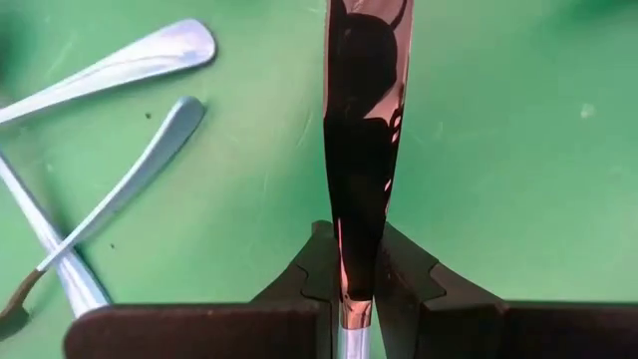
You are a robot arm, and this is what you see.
The camera is separated from point (407, 98) by 13.2 cm.
The depth at point (91, 222) is 13.5 cm.
Point (401, 220) has a depth from the camera of 13.9 cm.
